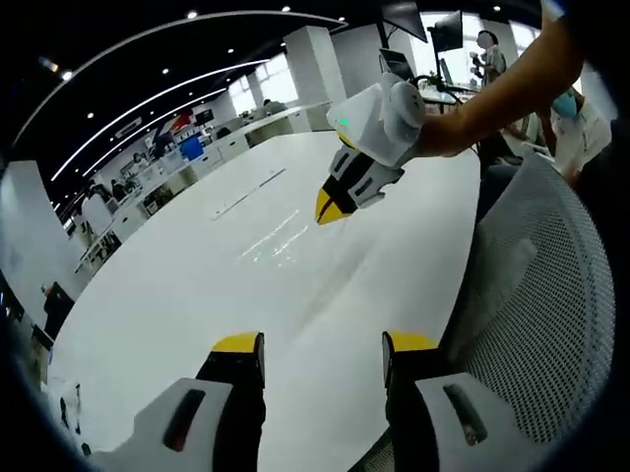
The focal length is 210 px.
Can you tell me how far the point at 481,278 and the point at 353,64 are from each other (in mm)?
5625

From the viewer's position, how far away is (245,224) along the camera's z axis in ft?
1.519

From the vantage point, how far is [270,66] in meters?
4.393

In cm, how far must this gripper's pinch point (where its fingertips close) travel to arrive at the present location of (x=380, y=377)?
12.2

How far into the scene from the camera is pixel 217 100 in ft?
17.943

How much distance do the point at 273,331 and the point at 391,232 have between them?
0.235 metres

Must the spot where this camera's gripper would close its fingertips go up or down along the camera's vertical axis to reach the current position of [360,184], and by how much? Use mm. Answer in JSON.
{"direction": "up", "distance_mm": 109}

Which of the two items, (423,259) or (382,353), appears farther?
(423,259)

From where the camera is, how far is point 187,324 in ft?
0.897

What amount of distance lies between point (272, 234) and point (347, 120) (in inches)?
11.65

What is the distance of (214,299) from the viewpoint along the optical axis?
0.308 m

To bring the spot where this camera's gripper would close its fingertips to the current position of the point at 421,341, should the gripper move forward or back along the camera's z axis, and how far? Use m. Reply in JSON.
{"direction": "back", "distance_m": 0.040}

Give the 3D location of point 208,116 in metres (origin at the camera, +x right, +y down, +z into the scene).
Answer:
(-2.869, -3.062, 4.108)

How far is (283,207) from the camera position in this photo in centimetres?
47.6

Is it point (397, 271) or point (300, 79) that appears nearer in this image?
point (397, 271)

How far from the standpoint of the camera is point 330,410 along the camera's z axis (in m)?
0.154

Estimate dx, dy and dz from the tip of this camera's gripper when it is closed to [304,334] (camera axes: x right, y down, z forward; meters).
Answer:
(-0.016, 0.069, 0.107)

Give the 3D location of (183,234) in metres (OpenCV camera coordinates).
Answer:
(-0.410, -0.005, 0.528)

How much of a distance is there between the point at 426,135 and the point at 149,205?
5.191 m

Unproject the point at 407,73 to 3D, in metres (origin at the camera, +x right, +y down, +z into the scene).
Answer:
(0.451, -0.848, 0.763)

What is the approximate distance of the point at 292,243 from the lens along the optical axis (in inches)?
14.50

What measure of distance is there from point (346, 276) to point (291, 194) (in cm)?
30.6

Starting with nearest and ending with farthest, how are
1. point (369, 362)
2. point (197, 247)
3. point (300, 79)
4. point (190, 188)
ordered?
point (369, 362) → point (197, 247) → point (190, 188) → point (300, 79)

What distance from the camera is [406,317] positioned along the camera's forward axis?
21.4 cm

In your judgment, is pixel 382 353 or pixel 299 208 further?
pixel 299 208

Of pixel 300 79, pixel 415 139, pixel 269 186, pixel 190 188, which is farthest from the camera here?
pixel 300 79

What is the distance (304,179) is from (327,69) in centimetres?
452.3
